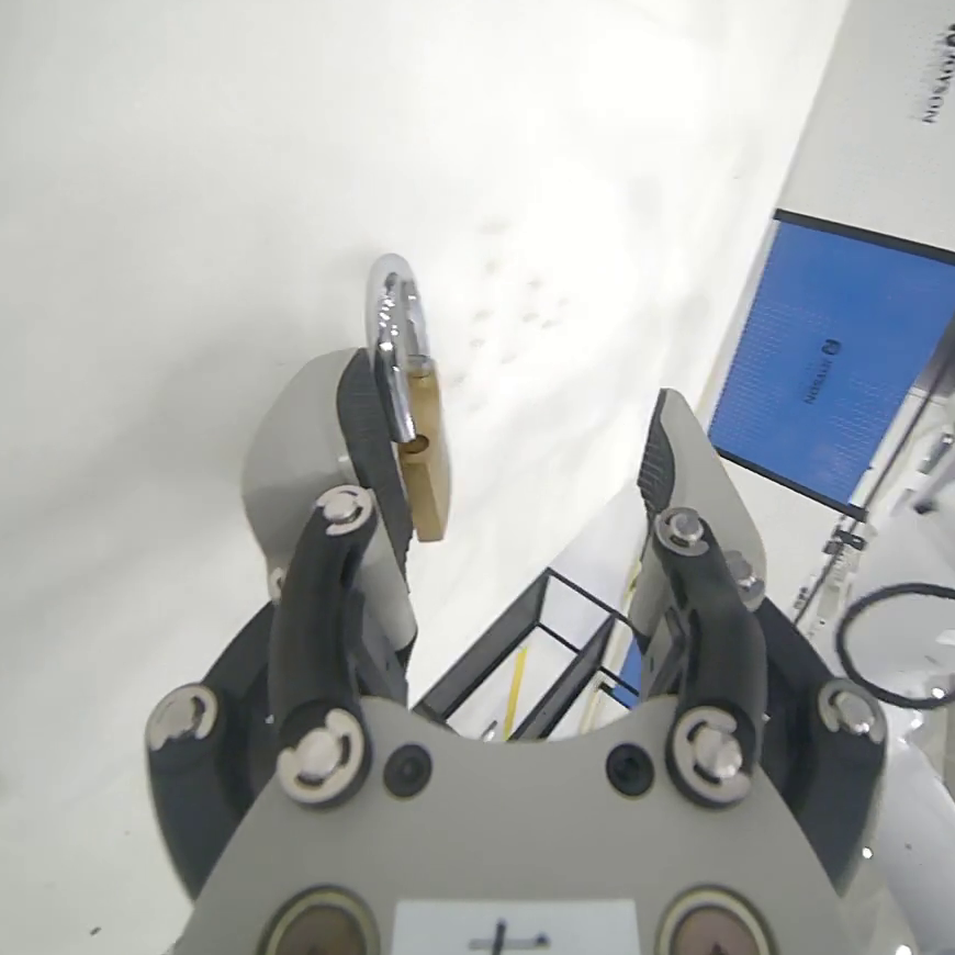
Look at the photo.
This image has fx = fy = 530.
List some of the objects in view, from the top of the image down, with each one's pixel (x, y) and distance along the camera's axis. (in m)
white fabric panel: [566, 611], 3.032 m
black metal frame: [510, 630], 2.314 m

